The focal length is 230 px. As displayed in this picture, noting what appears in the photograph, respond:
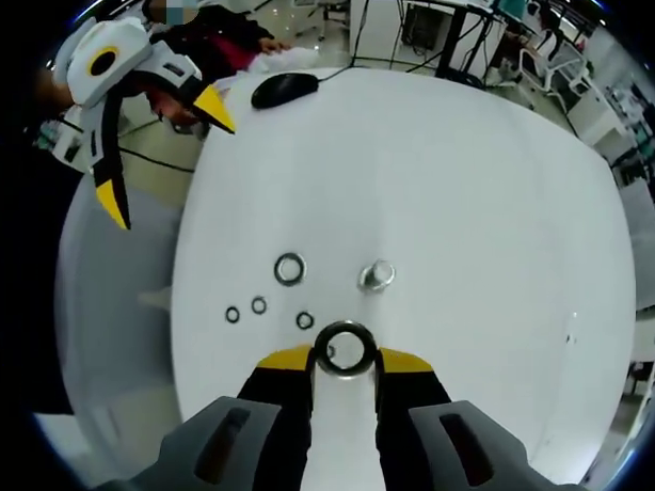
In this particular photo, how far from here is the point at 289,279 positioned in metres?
0.236

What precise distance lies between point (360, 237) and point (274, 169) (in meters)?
0.139

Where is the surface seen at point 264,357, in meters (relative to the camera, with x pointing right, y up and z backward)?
(-0.070, -0.119, -0.217)

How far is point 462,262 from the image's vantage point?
226 millimetres

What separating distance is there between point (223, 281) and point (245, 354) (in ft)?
0.287

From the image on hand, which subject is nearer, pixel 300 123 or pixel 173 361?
pixel 173 361

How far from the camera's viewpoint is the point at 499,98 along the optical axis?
0.294 metres

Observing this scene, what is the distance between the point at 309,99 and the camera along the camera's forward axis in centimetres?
30.4

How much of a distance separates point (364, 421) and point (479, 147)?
0.398 m

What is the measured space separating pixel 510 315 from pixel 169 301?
1.476ft

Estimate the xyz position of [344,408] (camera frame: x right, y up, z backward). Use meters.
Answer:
(0.016, -0.173, -0.196)

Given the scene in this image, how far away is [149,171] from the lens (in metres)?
0.966

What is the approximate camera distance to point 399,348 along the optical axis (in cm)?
20.8

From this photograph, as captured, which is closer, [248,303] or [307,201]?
[248,303]

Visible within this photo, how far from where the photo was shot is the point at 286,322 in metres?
0.224

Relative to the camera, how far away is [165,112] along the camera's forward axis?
163mm

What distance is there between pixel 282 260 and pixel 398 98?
0.304 meters

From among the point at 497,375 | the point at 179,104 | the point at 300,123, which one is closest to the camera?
the point at 179,104

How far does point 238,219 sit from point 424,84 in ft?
1.251

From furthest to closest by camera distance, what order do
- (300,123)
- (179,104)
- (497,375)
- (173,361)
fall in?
(300,123) > (173,361) > (497,375) > (179,104)

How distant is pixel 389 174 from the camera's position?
25.9 centimetres

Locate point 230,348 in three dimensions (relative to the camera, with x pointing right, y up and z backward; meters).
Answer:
(-0.110, -0.115, -0.221)
